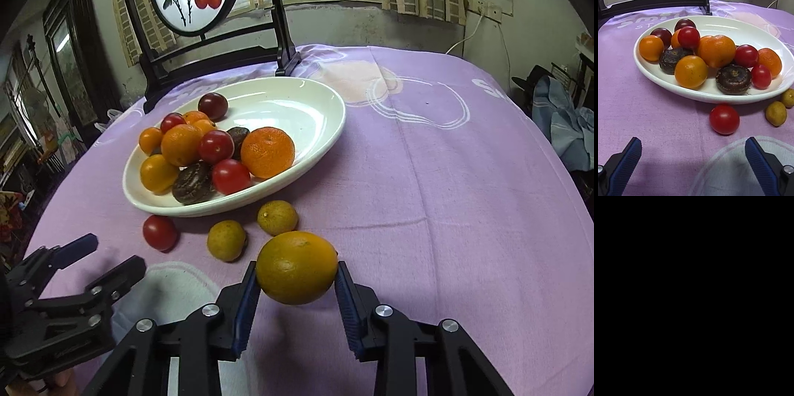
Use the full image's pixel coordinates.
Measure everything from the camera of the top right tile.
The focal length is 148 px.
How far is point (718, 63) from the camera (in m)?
0.164
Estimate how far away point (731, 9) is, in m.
0.406
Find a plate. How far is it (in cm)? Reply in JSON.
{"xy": [743, 28], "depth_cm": 27.7}
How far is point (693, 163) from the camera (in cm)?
12.7
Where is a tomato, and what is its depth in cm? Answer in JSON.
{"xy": [724, 119], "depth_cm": 13.2}
